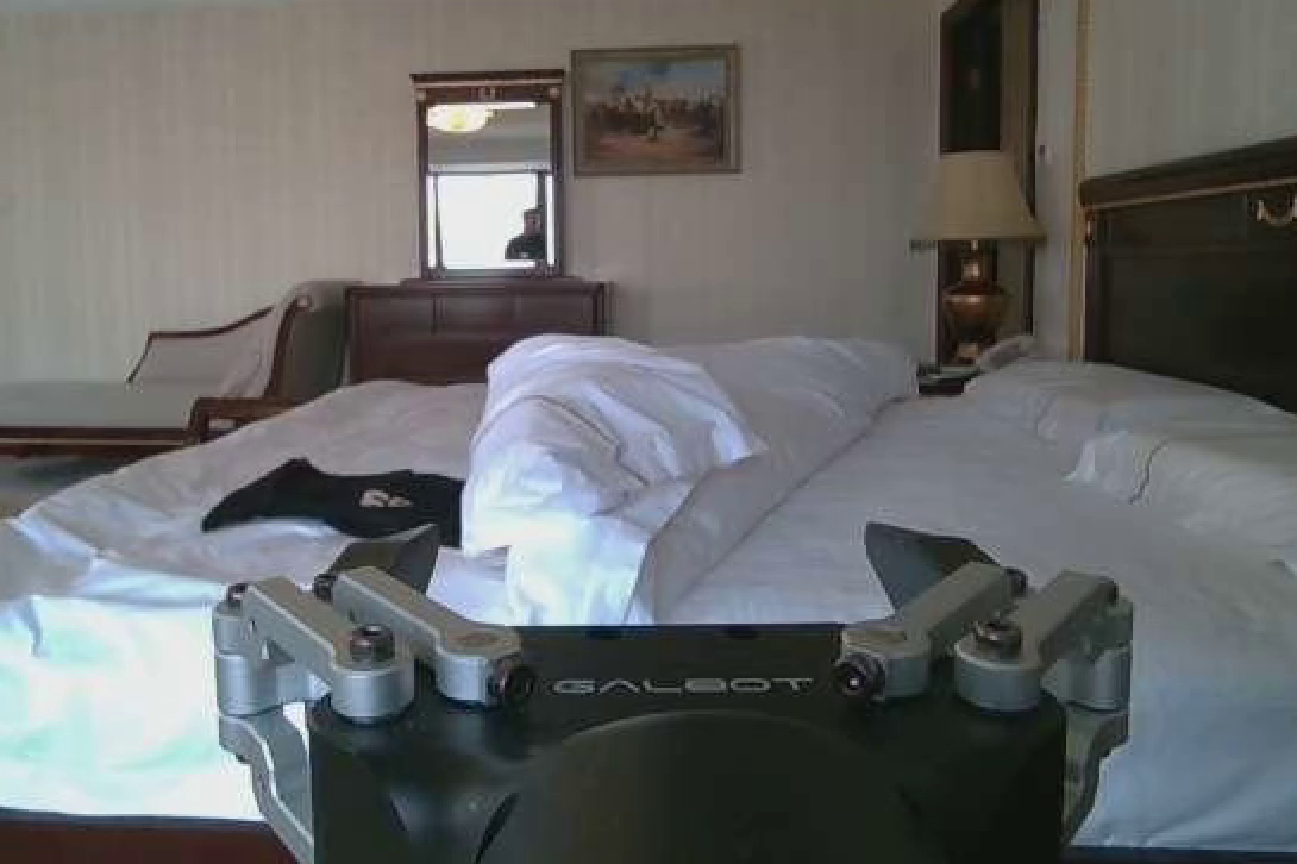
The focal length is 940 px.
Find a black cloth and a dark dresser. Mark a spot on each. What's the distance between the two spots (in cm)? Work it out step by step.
Black cloth: pixel (396, 501), depth: about 126.7 cm
Dark dresser: pixel (417, 329), depth: about 399.8 cm
Gap across the image: about 55.3 cm
Depth gap = 399.8 - 126.7 = 273.1 cm
Distance = sqrt(gap across the image^2 + depth gap^2) = sqrt(55.3^2 + 273.1^2) = 278.6 cm
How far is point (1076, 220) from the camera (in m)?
2.757
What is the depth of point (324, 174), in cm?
442.9
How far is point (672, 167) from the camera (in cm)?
430.8
